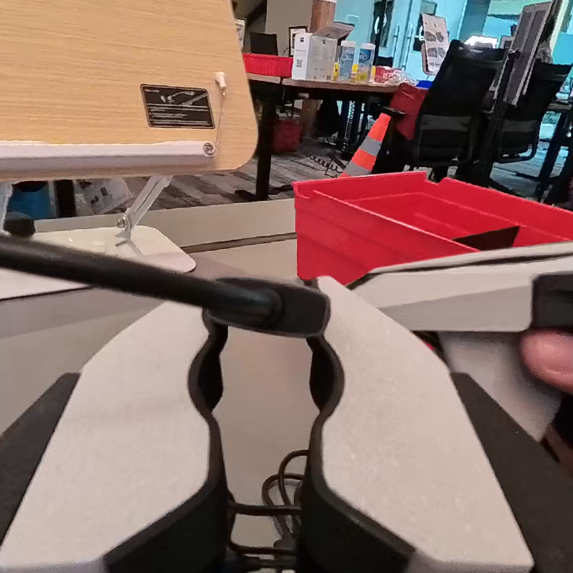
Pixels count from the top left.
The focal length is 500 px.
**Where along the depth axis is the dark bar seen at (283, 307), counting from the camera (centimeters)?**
~8.8 centimeters

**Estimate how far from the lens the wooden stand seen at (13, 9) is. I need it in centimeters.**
~41.1 centimeters

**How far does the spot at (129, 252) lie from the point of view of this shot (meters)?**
~0.564 meters

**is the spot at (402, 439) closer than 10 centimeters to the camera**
yes

